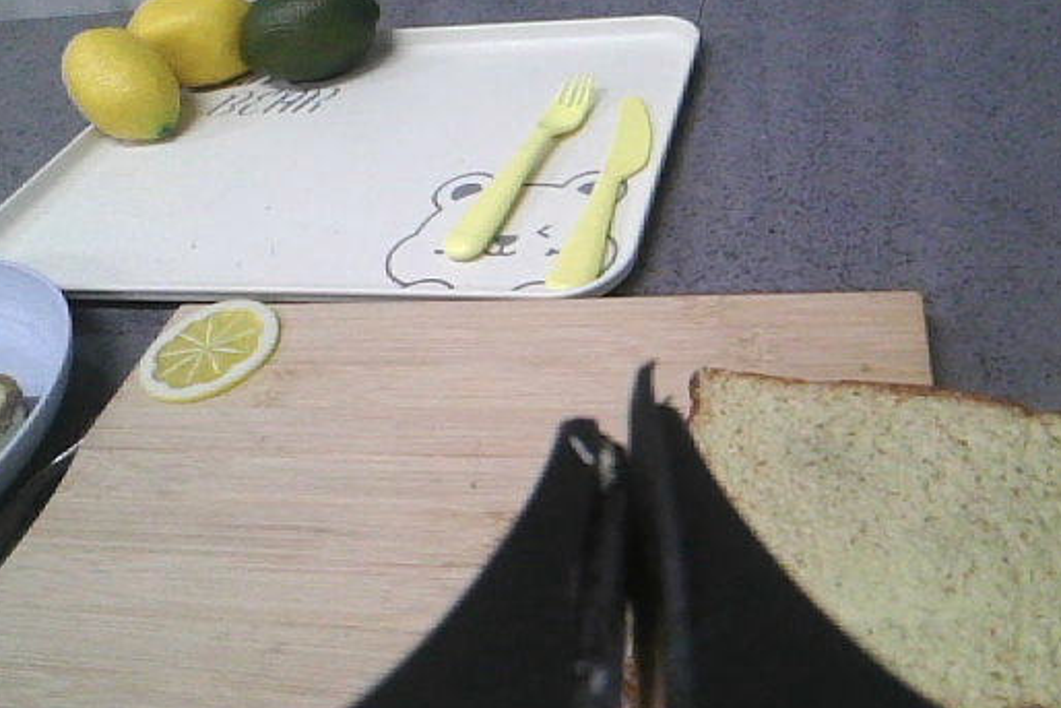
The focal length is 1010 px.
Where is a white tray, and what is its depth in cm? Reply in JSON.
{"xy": [318, 190], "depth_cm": 56.0}
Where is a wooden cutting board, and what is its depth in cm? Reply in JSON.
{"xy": [242, 552], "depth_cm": 35.1}
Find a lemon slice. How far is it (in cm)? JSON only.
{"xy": [219, 341], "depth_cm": 43.9}
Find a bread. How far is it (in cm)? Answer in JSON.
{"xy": [979, 537], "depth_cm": 29.0}
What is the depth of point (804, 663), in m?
0.067
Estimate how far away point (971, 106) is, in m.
0.528
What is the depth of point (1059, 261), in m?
0.423
